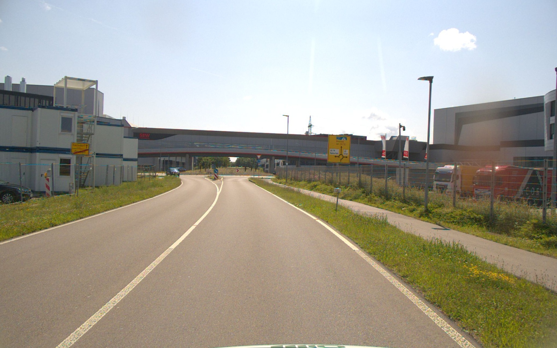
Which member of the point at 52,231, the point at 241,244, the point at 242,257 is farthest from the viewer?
the point at 52,231

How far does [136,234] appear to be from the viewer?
36.7ft

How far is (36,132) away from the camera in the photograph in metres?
31.9

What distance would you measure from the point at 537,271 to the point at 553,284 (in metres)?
1.39

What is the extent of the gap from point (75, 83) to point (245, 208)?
2646cm

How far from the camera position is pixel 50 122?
3151cm

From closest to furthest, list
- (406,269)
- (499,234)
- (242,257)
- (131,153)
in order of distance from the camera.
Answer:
(406,269) < (242,257) < (499,234) < (131,153)

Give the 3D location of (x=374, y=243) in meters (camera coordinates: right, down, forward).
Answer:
(1.95, 1.46, 9.96)

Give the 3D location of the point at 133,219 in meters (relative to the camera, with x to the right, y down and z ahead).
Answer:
(-4.72, 1.44, 14.76)

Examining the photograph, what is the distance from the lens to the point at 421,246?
8990 millimetres

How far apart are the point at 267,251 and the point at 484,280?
390cm

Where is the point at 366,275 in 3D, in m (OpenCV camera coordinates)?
(1.25, 1.49, 7.04)

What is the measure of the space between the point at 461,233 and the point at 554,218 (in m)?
2.36

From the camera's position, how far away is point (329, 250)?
29.6 feet

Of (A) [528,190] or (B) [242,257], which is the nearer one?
(B) [242,257]

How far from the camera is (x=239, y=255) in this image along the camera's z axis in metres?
8.50

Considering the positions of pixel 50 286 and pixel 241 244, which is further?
pixel 241 244

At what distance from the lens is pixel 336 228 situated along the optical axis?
41.5ft

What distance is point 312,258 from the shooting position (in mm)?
8292

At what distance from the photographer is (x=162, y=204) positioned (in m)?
21.2

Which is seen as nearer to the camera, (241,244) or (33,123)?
(241,244)

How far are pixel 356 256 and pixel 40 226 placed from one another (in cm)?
836

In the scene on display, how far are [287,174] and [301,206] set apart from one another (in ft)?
142
